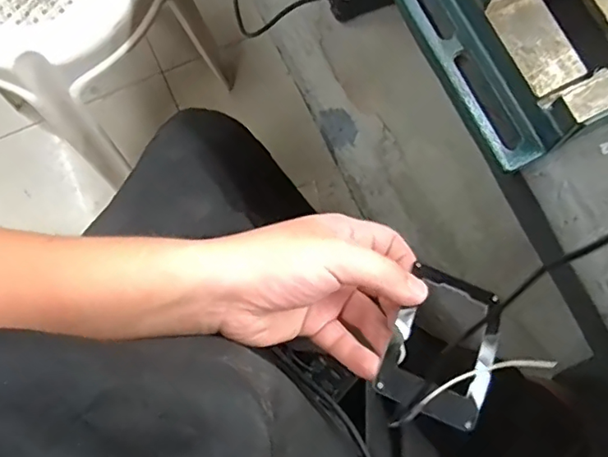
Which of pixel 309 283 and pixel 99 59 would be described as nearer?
pixel 309 283

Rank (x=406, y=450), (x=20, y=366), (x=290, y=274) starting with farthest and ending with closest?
(x=406, y=450), (x=290, y=274), (x=20, y=366)

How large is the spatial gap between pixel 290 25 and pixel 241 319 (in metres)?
0.96

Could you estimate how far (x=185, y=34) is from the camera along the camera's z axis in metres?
1.13

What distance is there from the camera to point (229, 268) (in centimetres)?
33.1

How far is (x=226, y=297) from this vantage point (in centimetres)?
33.0

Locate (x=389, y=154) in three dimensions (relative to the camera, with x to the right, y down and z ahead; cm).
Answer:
(17.9, -15.3, 114.2)

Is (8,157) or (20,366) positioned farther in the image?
(8,157)

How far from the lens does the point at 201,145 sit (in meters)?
0.65

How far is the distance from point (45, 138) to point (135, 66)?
10.12 inches

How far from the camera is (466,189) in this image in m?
1.10

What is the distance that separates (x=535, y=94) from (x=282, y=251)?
183mm

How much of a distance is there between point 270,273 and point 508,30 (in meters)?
0.21

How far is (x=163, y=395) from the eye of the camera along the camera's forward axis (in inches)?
10.20

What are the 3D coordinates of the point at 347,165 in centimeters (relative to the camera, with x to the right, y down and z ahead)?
(9.2, -13.1, 114.3)

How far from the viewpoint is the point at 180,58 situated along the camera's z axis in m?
1.17

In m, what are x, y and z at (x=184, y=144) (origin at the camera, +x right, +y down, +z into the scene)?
(-0.139, -0.098, 0.639)

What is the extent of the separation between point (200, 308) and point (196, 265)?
1.05 inches

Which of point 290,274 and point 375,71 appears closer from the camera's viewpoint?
point 290,274

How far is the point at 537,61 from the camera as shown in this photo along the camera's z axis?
340mm

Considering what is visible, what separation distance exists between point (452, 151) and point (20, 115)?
0.91 metres

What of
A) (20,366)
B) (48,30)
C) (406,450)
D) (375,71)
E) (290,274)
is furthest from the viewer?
(375,71)

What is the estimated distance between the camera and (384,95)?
1.15 metres
